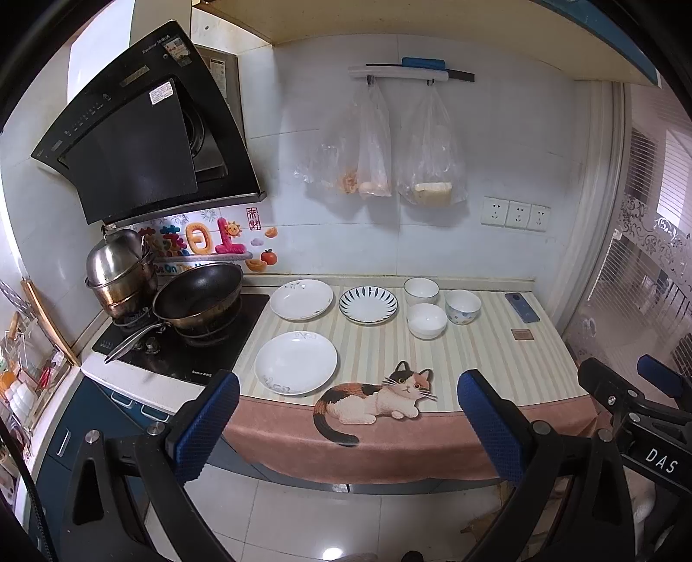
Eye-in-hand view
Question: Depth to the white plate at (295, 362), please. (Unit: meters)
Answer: about 0.668 m

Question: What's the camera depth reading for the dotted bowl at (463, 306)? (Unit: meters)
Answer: about 0.776 m

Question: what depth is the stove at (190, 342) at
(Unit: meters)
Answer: about 0.705 m

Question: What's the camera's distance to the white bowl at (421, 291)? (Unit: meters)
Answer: about 0.838 m

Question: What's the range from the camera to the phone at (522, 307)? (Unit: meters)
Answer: about 0.784 m

